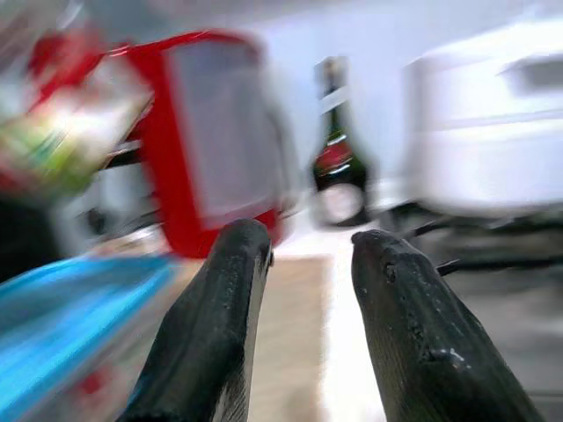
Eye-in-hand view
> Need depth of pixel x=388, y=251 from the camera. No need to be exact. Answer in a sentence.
The picture puts pixel x=388, y=251 at a depth of 8cm.
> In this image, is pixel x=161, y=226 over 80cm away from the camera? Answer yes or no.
No.
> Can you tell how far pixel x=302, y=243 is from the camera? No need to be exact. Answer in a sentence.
The distance between the camera and pixel x=302, y=243 comes out to 51cm.
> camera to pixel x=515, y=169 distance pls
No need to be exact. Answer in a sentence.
The camera sees pixel x=515, y=169 at a depth of 34cm.
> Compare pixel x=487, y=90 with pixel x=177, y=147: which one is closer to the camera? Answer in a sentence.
For pixel x=487, y=90 versus pixel x=177, y=147, closer to the camera is pixel x=487, y=90.
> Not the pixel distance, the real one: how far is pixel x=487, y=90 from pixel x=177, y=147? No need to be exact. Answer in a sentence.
A straight line from pixel x=487, y=90 to pixel x=177, y=147 would be 34cm long.
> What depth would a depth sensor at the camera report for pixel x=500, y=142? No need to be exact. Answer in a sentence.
The picture puts pixel x=500, y=142 at a depth of 34cm.
